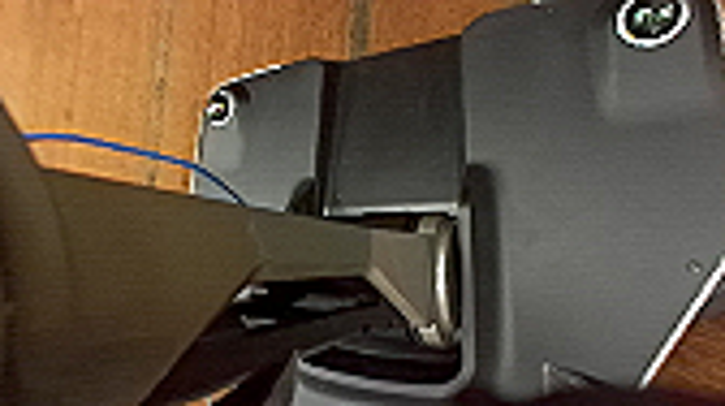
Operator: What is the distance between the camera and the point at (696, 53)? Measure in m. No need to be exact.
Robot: 0.35
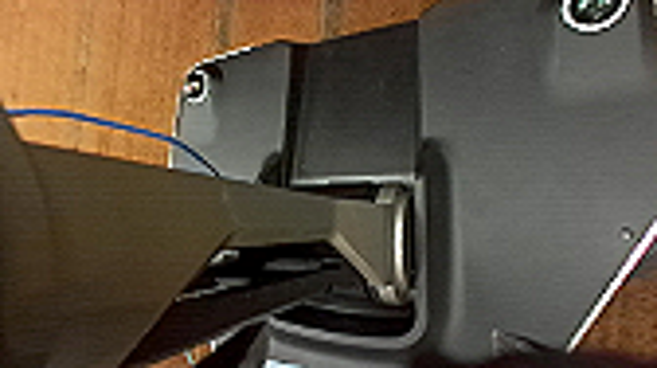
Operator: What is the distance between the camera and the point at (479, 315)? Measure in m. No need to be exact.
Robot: 0.35
